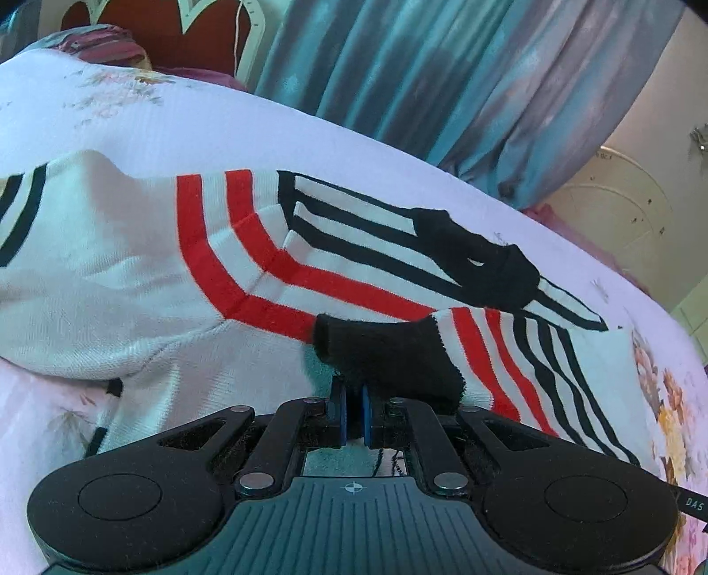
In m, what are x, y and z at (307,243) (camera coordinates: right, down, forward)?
(-0.032, -0.039, 0.205)

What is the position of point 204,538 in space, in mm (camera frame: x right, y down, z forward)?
(-26, 39, 41)

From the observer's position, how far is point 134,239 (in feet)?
0.496

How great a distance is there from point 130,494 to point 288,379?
9.7 cm

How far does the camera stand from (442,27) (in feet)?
3.045

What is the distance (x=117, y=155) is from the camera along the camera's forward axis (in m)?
0.196

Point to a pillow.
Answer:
(102, 44)

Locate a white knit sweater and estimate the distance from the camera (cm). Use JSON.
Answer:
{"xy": [132, 274], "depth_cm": 13.8}

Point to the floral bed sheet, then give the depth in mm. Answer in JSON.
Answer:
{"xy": [309, 128], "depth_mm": 345}

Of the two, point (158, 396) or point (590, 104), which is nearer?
point (158, 396)

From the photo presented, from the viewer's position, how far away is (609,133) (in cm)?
106.8

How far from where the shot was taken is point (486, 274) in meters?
0.272

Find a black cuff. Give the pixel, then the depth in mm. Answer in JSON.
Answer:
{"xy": [478, 261], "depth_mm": 278}

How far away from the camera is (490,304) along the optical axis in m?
0.247

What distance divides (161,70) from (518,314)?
64.25 inches

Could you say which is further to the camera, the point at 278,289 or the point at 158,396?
the point at 278,289

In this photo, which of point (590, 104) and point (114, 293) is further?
point (590, 104)

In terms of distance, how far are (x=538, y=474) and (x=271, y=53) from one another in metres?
1.519

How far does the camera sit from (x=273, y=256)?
0.610ft

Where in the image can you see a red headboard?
(176, 31)

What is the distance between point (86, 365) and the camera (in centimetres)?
10.0

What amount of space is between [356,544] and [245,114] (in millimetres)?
394
